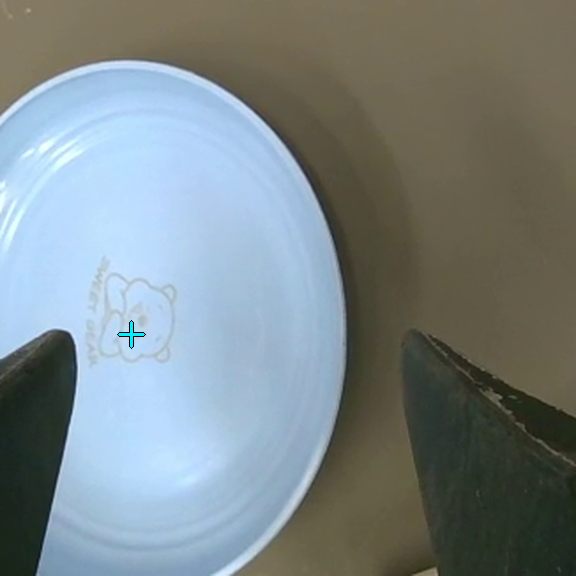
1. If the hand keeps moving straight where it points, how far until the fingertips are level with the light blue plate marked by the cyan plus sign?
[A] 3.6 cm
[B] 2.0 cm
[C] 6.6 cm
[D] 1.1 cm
C
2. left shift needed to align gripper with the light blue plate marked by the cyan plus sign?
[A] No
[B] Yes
B
